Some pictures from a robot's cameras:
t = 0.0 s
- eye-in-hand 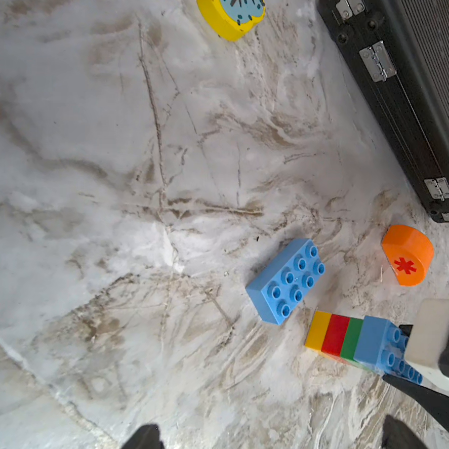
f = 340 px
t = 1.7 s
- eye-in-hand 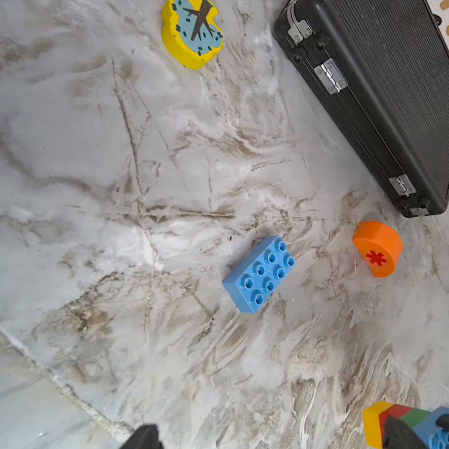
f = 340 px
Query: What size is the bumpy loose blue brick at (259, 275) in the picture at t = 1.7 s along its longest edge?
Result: about 0.065m
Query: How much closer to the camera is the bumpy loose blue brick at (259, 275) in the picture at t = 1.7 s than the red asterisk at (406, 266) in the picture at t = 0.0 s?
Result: 0.095m
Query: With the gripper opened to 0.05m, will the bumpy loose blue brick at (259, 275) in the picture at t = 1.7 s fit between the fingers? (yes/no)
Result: yes
